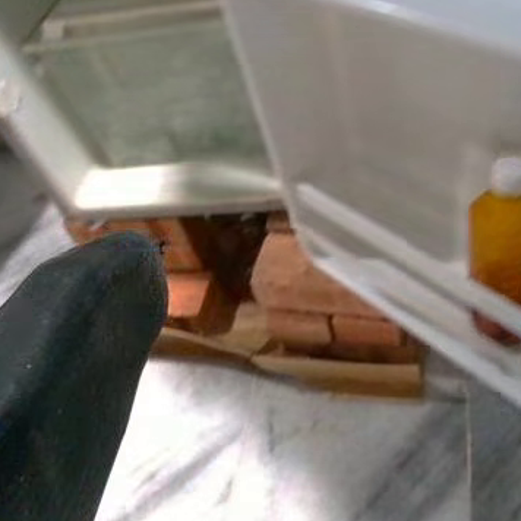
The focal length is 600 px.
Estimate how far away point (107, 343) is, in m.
0.08
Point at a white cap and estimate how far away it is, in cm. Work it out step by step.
Location: (512, 173)
Opposite edges: (512, 157), (512, 196)
Apparent span = 196 − 157 = 39 px
Real span ≈ 2.9 cm
Distance = focal length × real span / apparent span = 600 × 2.9 / 39 = 44.6 cm
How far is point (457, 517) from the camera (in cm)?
76.5
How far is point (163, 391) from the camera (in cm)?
96.2
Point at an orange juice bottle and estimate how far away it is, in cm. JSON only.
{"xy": [512, 221], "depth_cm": 45.1}
